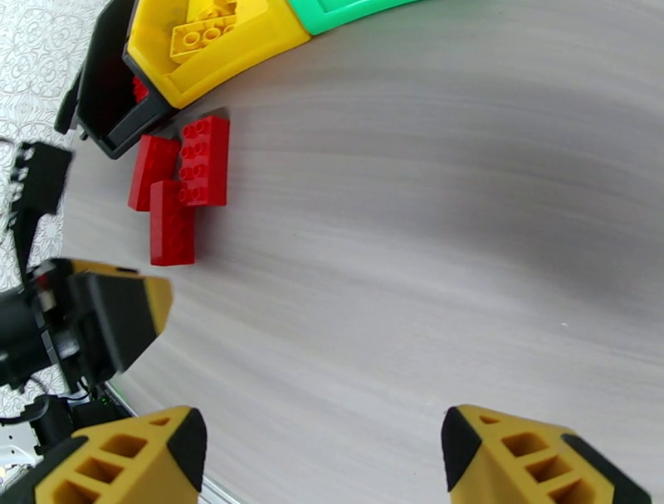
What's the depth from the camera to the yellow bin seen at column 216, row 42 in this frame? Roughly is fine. about 18 centimeters
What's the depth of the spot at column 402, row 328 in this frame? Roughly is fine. about 18 centimeters
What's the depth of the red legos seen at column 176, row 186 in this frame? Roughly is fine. about 24 centimeters
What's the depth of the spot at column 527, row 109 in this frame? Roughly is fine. about 14 centimeters
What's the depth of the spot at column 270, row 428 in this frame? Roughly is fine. about 23 centimeters
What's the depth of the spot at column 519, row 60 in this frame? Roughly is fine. about 14 centimeters
